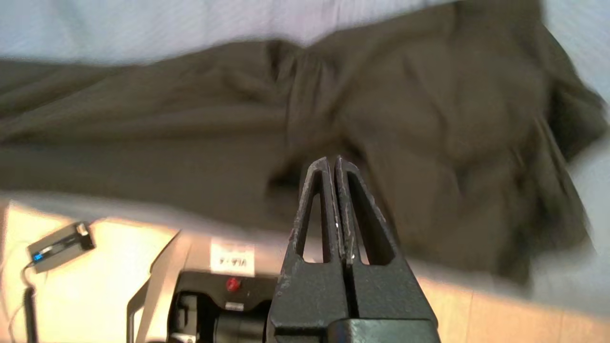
Operator: depth of the spot at (532, 118)
Robot: 21.2 cm.
Operator: Give me the range from the camera to the garment at (429, 119).
Robot: 22.2 cm.
Operator: checking depth order, the spot at (56, 134) or the spot at (424, 135) nearer the camera?
Robot: The spot at (424, 135).
Operator: How far away does the spot at (330, 71) sit from the point where this was shot?
Robot: 24.7 cm.
Operator: Report the depth value at the spot at (477, 95).
Robot: 21.8 cm.
Operator: Need depth of the spot at (426, 121) from the camera.
Robot: 22.2 cm.
Operator: Camera-to-spot at (140, 189) range?
Robot: 27.9 cm.
